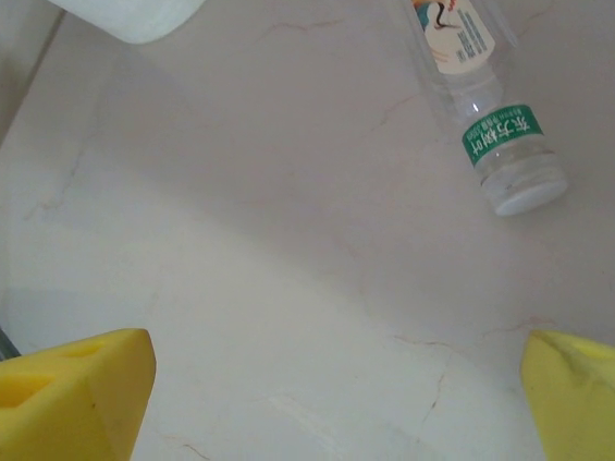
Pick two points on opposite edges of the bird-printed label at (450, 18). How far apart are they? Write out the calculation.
True span ≈ 2.9 cm
Opposite edges: (425, 34), (472, 5)
Span in the image = √((472 − 425)² + (34 − 5)²) = 55 px
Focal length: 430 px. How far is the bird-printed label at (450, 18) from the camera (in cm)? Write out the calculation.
Distance = focal length × true span ÷ span in the image = 430 × 2.9 ÷ 55 = 22.7 cm
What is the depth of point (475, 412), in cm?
23.7
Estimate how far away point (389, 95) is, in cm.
31.6
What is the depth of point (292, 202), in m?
0.333
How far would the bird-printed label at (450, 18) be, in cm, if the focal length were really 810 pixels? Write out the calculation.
Distance = focal length × true span ÷ span in the image = 810 × 2.9 ÷ 55 = 42.7 cm
